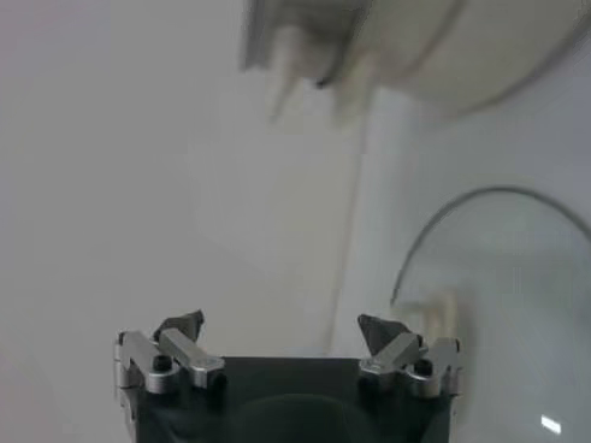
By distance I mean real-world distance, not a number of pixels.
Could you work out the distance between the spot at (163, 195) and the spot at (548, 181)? Somewhere around 50.0 cm.
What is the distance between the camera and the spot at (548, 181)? About 27.6 cm from the camera.
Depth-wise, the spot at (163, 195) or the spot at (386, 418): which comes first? It looks like the spot at (386, 418) is nearer.
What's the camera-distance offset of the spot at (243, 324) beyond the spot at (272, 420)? 50.6 cm more distance.
